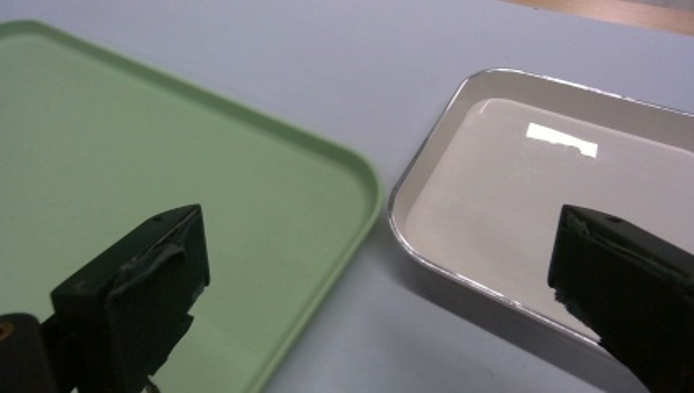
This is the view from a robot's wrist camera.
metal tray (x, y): x=524, y=189
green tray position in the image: x=164, y=146
